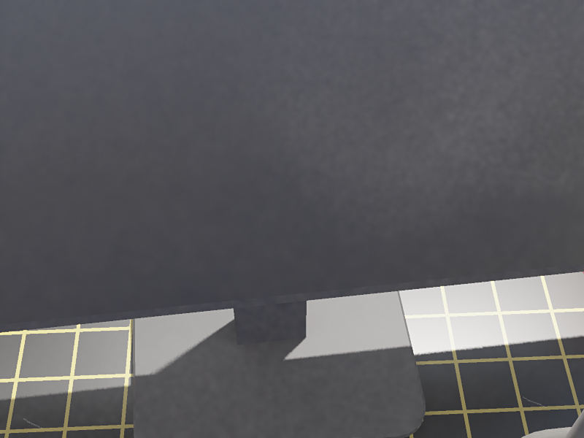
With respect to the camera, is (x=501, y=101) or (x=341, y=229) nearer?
(x=501, y=101)

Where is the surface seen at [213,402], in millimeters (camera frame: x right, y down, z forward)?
(-59, 139, 657)

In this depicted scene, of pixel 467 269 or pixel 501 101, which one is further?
pixel 467 269

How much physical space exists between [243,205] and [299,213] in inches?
1.48

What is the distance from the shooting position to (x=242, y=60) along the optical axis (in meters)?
0.449

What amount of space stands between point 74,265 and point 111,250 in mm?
29

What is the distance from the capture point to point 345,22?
0.437m

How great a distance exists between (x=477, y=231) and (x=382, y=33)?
19.4 centimetres

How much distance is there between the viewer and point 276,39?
441 mm

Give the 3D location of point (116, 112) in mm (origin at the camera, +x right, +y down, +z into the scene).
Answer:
(-94, -57, 467)

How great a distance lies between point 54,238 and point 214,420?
196mm

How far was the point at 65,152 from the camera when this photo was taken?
0.485m

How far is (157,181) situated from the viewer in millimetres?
513

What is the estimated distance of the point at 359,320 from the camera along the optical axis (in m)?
0.701

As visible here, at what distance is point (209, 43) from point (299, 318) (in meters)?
0.288

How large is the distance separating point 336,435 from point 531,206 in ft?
0.719

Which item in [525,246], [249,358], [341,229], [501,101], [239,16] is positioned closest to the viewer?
[239,16]

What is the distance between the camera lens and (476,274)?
0.631 metres

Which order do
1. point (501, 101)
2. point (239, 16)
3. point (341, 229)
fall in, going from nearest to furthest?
1. point (239, 16)
2. point (501, 101)
3. point (341, 229)

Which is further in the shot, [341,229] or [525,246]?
[525,246]

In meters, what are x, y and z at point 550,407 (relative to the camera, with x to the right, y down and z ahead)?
(0.197, 0.144, 0.663)

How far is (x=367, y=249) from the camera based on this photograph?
591 mm

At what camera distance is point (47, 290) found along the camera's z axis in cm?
58.4
